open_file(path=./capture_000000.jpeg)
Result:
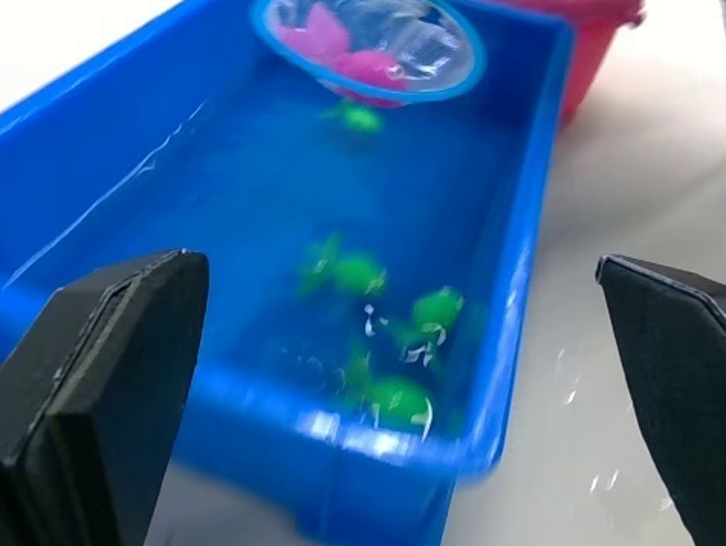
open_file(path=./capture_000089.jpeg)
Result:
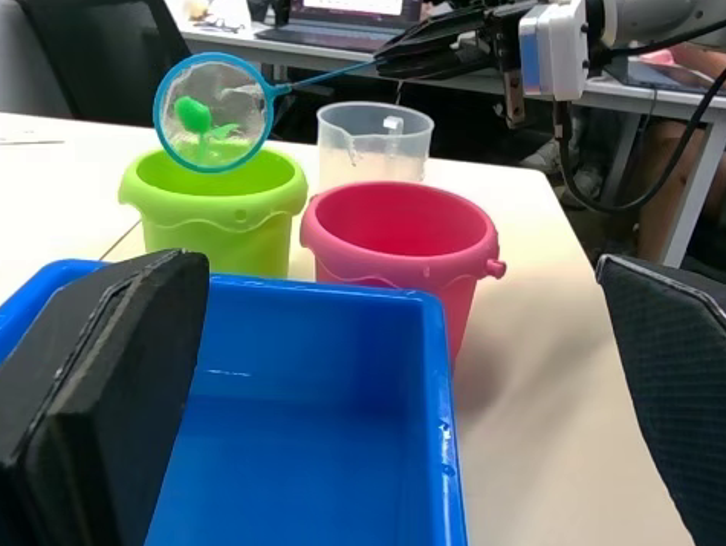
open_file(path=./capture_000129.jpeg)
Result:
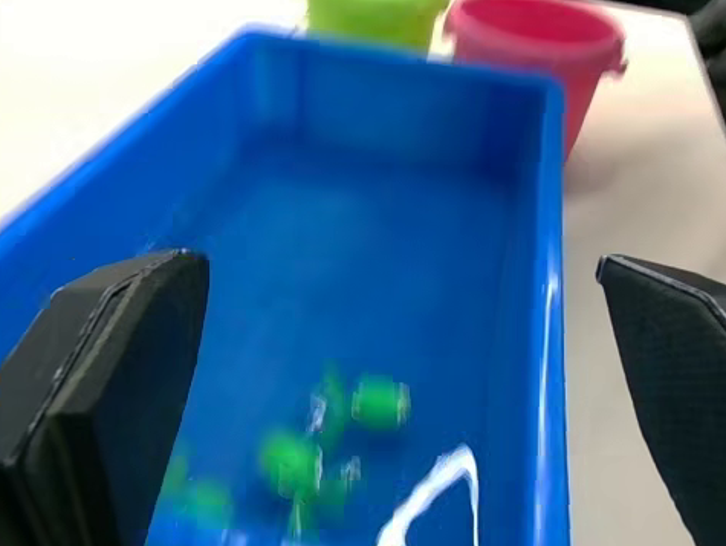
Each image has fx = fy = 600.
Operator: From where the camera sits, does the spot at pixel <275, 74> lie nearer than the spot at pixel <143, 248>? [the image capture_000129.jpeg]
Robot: No
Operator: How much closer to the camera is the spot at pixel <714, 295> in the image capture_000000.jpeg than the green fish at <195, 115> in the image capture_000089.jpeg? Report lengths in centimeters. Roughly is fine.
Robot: 31
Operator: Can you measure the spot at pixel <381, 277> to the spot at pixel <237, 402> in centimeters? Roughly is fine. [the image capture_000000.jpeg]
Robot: 12
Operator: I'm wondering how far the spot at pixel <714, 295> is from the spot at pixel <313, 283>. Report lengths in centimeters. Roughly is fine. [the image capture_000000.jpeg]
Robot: 20
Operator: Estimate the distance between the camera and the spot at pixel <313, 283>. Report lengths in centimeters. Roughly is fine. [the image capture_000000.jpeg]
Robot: 26
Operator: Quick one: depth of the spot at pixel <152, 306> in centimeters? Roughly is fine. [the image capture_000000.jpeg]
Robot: 7
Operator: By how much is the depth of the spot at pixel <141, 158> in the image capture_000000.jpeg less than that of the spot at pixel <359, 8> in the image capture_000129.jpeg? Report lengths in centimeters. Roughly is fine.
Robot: 11
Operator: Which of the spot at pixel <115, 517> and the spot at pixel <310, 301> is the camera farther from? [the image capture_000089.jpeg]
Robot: spot at pixel <310, 301>
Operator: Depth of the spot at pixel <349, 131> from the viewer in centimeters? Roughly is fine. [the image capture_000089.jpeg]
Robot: 54
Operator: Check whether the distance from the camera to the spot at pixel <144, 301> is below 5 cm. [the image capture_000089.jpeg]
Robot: No
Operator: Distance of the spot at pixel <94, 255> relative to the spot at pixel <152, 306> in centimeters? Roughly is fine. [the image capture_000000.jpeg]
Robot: 21
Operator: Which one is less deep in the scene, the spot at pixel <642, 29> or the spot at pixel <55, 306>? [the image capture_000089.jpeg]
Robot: spot at pixel <55, 306>
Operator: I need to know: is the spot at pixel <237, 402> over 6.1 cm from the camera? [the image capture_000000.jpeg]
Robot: Yes
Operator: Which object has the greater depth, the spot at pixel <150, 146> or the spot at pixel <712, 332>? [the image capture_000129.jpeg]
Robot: spot at pixel <150, 146>
